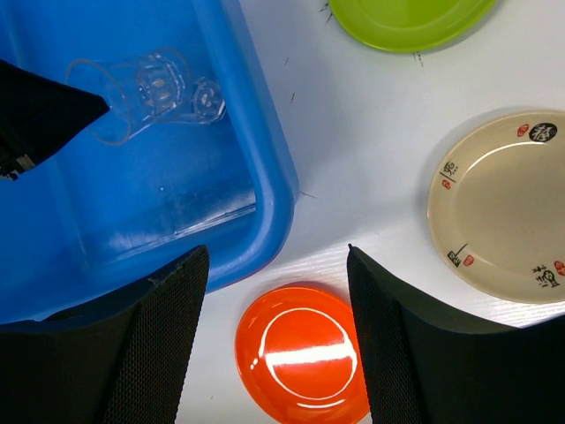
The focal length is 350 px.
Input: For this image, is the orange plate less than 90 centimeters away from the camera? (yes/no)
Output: Yes.
